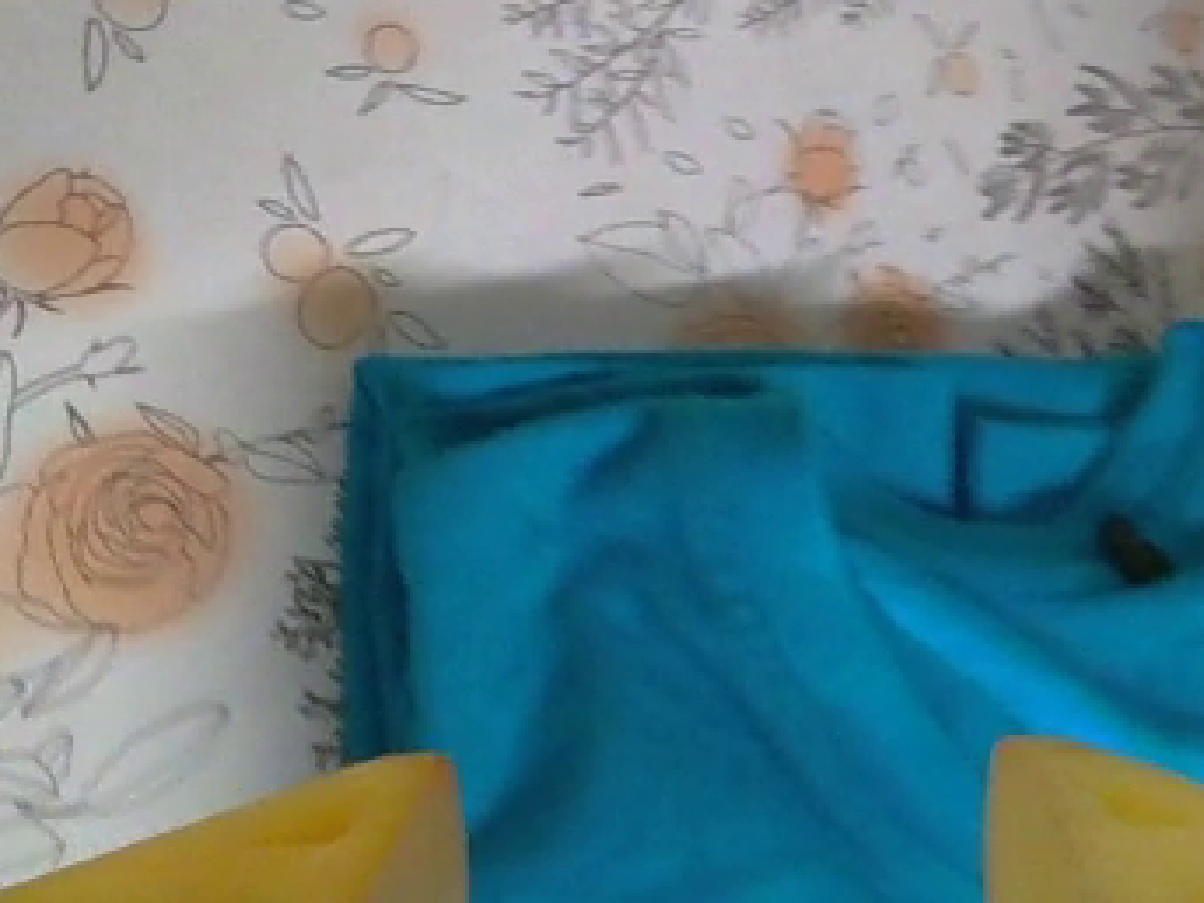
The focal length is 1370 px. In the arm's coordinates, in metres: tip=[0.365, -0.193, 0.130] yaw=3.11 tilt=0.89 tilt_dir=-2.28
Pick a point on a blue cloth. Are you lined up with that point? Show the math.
Blue cloth: pixel (715, 614)
Going straight down, the gripper lands at: (205, 715)
Offset right in the picture ≈ 0.058 m
Offset up in the picture ≈ 0.013 m
Picture right, in the arm's axes = (cos(yaw), sin(yaw)) = (cos(3.11), sin(3.11)) = (-1.000, 0.032)
Picture up, in the arm's axes = (-sin(yaw), cos(yaw)) = (-0.032, -1.000)
Move = offset right × picture right + offset up × picture up = 0.058 × (-1.000, 0.032) + 0.013 × (-0.032, -1.000) = (-0.058, -0.011) m
Target = tip + move = (0.365, -0.193) + (-0.058, -0.011) = (0.307, -0.204) m
Length of the move = √((-0.058)² + (-0.011)²) = 0.059 m
Lined up (within 0.02 m)? 0.059 ≥ 0.02, so no
